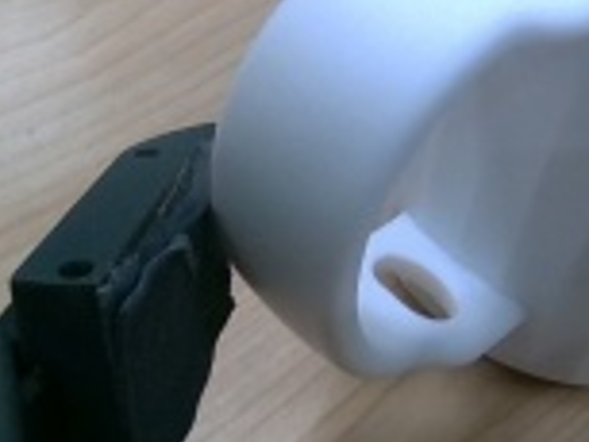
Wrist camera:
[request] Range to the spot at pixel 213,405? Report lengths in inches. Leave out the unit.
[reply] 6.0
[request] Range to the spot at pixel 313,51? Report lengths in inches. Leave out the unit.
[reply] 3.0
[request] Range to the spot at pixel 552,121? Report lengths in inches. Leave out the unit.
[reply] 3.7
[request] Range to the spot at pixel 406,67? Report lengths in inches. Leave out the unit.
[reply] 2.9
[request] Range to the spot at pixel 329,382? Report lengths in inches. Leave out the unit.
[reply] 6.1
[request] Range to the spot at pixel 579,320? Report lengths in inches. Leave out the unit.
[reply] 5.4
